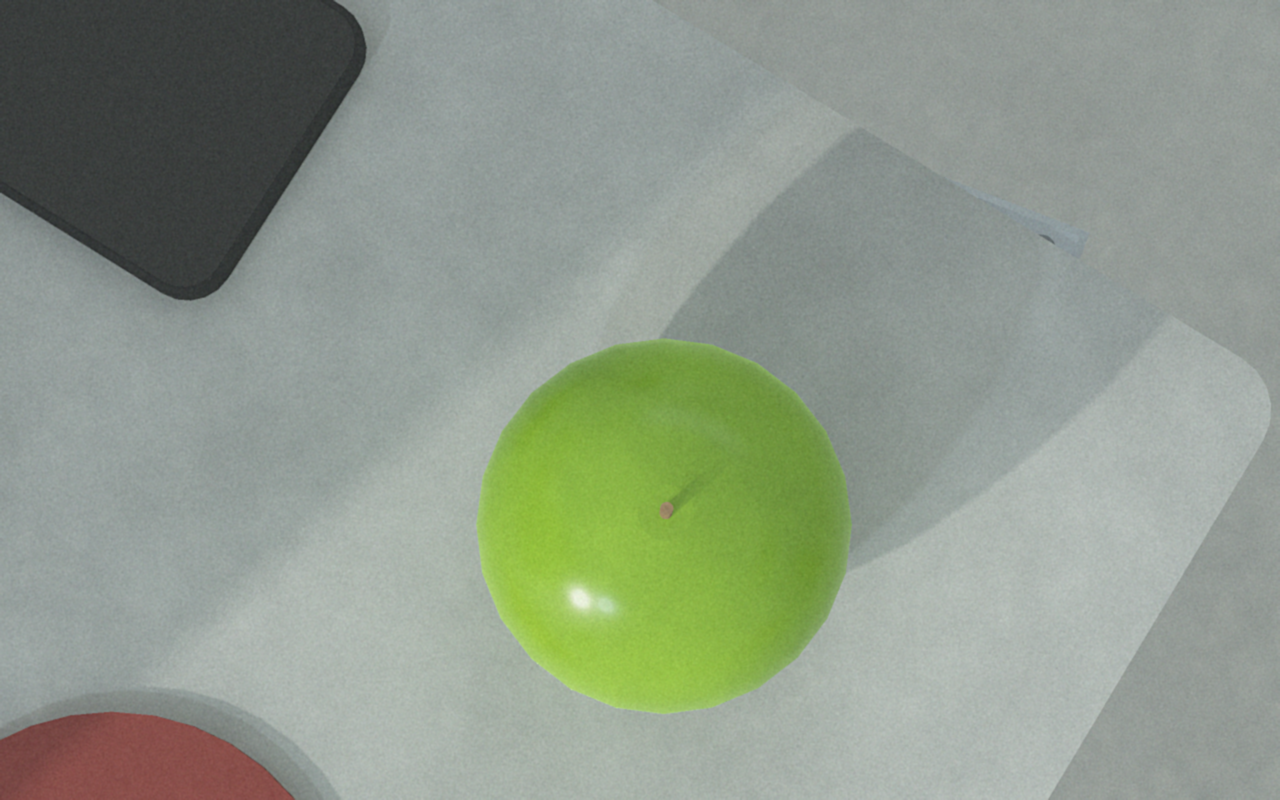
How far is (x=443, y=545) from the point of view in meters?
0.677

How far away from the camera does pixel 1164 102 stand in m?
1.334

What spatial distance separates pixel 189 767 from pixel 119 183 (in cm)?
12.6

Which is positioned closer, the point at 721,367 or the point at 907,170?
the point at 721,367

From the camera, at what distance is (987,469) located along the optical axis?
679 millimetres

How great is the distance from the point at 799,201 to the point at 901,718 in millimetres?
114

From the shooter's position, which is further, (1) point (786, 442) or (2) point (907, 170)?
(2) point (907, 170)

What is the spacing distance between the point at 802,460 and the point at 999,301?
85mm

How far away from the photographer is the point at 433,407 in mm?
680

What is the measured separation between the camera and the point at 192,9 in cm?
68.1

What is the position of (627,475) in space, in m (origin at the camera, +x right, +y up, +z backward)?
(-0.002, -0.015, -0.609)

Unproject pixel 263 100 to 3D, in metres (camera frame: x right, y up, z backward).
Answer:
(-0.081, 0.064, -0.679)

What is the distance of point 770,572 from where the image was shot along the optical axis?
61.2cm

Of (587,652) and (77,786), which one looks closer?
(587,652)

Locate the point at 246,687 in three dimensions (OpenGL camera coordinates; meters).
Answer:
(-0.084, -0.061, -0.673)

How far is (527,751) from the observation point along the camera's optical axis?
2.204 feet

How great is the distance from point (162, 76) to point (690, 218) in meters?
0.118

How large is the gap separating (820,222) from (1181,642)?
66.5cm

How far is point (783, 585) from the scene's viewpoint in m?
0.615

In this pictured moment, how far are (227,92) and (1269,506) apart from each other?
0.735 metres

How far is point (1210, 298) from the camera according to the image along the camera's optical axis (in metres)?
1.325
